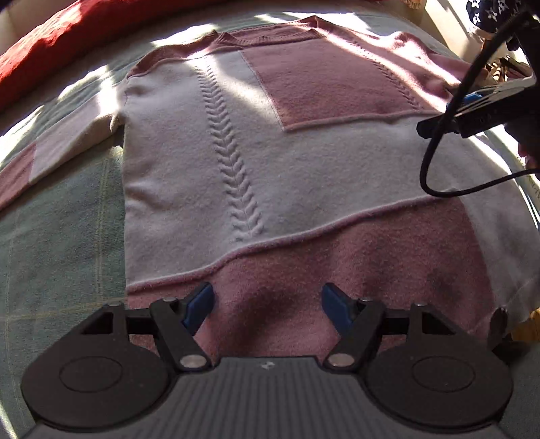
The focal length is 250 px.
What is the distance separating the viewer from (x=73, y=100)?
11.84 inches

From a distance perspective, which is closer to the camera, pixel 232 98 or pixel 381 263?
pixel 381 263

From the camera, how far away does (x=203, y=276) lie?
0.166 meters

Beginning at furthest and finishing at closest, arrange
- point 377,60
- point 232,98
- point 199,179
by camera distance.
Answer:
point 377,60
point 232,98
point 199,179

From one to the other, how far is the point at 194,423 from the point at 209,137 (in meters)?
0.219

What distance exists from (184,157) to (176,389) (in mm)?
196

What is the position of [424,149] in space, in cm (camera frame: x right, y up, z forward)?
(16.0, 8.0, 21.1)

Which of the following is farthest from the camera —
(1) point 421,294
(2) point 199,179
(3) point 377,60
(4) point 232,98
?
(3) point 377,60

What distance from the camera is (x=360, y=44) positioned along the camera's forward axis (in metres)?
0.315

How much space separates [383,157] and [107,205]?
25.6 cm

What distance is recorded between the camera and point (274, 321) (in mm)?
152

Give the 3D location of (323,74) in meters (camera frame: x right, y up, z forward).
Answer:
(0.067, 0.184, 0.256)

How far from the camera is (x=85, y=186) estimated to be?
20.7cm

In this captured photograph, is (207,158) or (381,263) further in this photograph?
(207,158)

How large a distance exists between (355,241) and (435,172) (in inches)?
4.79

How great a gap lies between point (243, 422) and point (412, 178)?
22.3cm

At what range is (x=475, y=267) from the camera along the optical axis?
0.165 meters

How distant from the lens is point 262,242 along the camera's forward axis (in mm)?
174

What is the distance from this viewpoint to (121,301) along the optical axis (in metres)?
0.163

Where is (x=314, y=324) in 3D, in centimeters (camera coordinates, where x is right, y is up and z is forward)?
(3.0, -6.2, 15.1)

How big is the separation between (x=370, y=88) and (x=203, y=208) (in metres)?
0.234

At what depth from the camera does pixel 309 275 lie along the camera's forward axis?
0.539 ft

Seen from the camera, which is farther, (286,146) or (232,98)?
(232,98)
